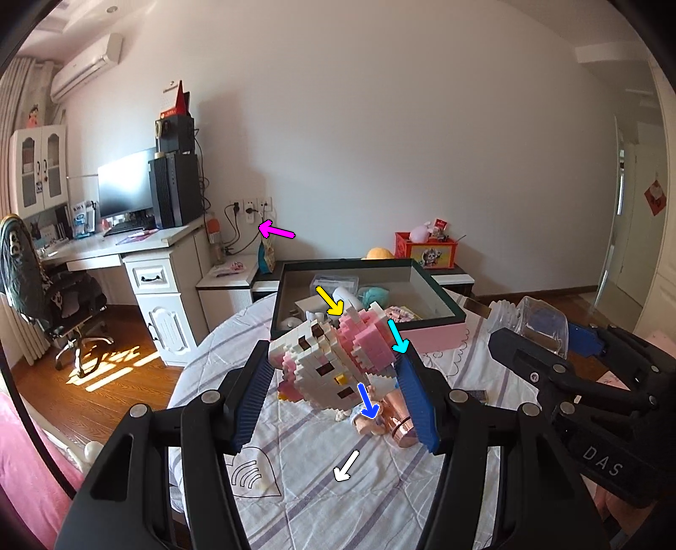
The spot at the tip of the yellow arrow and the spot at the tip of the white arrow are 24.5 centimetres apart.
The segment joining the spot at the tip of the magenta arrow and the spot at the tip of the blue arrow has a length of 138.4 centimetres.
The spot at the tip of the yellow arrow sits 39.5 centimetres from the camera.
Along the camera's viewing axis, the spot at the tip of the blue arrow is 22.8 centimetres out.
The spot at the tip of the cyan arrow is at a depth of 10.2 centimetres.
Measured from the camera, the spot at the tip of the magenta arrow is 146.5 centimetres away.
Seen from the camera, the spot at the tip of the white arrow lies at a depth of 19.1 centimetres.
